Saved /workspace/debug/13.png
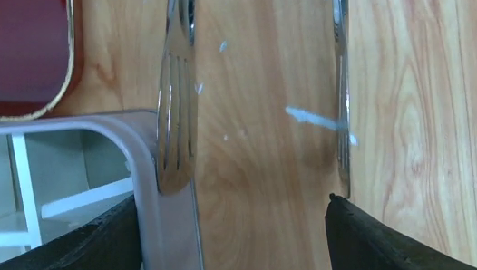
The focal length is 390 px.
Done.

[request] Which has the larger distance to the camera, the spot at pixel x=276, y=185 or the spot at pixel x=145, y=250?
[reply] The spot at pixel x=276, y=185 is the more distant one.
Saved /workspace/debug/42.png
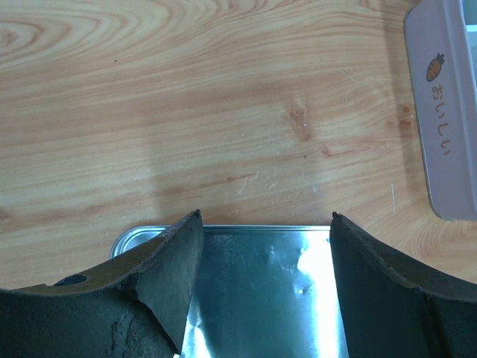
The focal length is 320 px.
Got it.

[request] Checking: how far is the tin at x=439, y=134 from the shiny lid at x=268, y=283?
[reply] Best guess: 169mm.
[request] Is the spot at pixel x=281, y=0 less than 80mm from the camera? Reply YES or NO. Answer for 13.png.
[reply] NO
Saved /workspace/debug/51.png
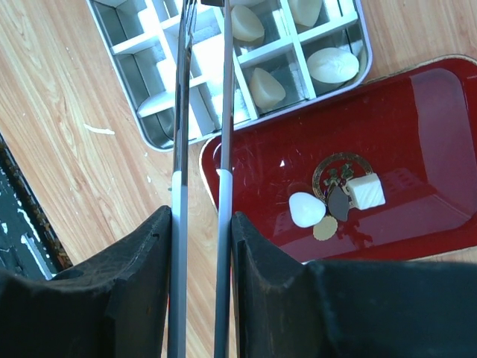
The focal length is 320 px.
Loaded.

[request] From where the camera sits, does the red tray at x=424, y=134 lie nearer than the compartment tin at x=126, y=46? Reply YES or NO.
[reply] NO
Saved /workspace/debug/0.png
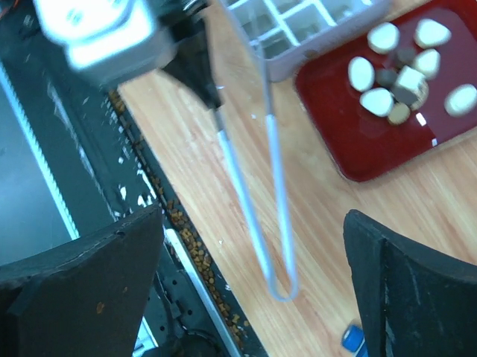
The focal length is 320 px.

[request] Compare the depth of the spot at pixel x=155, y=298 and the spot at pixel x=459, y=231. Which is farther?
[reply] The spot at pixel x=155, y=298, it's more distant.
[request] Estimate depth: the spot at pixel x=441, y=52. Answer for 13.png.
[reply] It's roughly 159mm from the lens.
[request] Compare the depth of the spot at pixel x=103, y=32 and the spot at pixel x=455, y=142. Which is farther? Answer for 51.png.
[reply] The spot at pixel x=455, y=142 is deeper.
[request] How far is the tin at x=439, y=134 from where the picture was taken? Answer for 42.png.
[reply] It's about 228mm away.
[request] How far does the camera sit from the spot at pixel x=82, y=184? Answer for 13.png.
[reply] The spot at pixel x=82, y=184 sits about 178mm away.
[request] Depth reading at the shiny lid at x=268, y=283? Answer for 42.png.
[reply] About 229mm.
